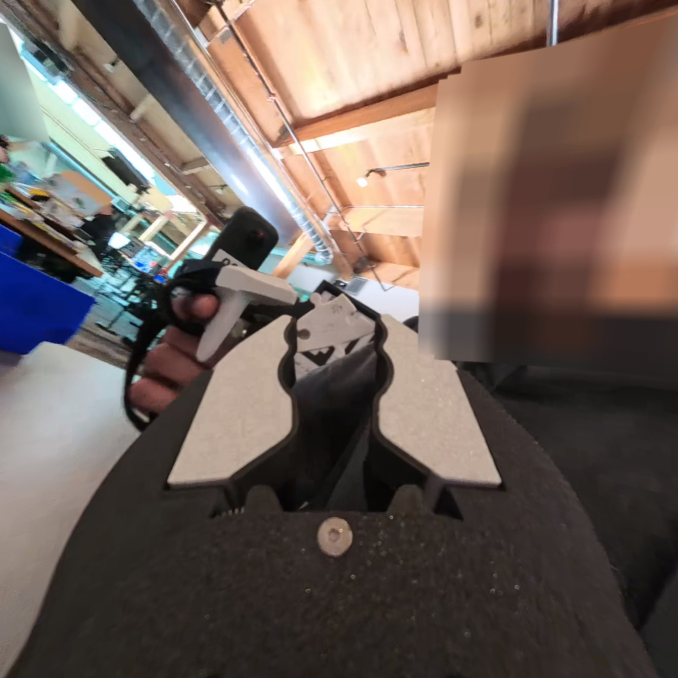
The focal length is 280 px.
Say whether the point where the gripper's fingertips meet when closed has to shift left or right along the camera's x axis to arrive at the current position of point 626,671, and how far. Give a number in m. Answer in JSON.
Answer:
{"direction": "right", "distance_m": 0.041}

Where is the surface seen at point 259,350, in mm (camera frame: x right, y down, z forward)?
(-29, 4, 101)

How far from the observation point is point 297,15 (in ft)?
8.447

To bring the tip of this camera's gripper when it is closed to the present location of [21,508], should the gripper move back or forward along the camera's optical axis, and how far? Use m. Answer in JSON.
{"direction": "forward", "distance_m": 0.042}

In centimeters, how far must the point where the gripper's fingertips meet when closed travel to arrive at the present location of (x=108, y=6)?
456.4

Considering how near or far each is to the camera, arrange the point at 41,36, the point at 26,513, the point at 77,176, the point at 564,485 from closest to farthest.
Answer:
1. the point at 564,485
2. the point at 26,513
3. the point at 77,176
4. the point at 41,36

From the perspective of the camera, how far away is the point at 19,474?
206 mm

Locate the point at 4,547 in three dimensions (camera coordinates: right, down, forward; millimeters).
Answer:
(-189, 118, 161)

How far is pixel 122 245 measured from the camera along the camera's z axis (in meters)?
4.065

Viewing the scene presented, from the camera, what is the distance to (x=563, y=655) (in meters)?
0.038

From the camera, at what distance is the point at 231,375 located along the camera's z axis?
0.295 feet

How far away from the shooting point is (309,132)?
3.410 meters

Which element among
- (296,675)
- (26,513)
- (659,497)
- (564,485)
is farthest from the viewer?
(659,497)

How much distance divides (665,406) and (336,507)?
1.023ft

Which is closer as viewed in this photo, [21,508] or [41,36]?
[21,508]

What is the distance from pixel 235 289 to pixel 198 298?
0.034 meters

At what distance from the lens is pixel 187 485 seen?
6.1 cm

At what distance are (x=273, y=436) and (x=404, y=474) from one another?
33mm

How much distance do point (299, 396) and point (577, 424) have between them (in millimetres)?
323

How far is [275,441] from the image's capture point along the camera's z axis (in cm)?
6.9

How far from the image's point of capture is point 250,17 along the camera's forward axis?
284.0 cm

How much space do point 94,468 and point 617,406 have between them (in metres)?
0.477

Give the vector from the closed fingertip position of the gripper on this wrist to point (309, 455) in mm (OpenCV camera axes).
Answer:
(-37, 165, 235)

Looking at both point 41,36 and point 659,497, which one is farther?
point 41,36

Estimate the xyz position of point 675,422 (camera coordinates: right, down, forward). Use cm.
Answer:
(27.9, 6.9, 23.5)

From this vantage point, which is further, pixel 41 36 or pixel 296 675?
pixel 41 36

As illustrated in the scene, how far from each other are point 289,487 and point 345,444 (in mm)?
85
